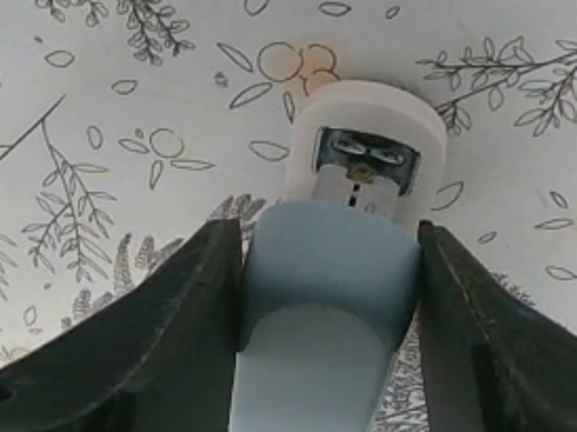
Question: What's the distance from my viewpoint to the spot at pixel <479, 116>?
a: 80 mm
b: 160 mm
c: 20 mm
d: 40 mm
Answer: b

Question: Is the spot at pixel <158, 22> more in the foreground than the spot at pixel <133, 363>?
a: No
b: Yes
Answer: a

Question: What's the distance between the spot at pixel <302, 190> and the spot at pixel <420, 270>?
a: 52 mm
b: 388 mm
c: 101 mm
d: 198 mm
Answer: a

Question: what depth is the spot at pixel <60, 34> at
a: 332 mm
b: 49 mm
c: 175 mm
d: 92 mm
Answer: c

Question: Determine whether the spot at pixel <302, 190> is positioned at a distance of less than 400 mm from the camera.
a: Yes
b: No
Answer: a

